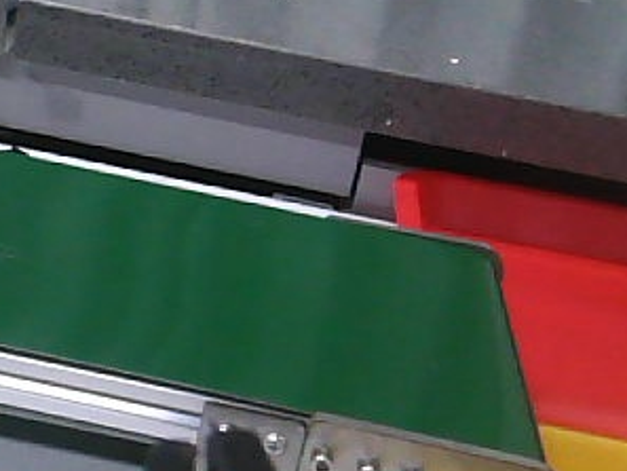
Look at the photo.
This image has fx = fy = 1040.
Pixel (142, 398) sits 32.8 cm from the camera.
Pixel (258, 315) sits 37.7 cm from the camera.
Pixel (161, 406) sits 32.9 cm from the camera.
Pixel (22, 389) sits 32.6 cm from the camera.
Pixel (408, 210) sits 59.8 cm from the camera.
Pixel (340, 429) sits 32.8 cm from the camera.
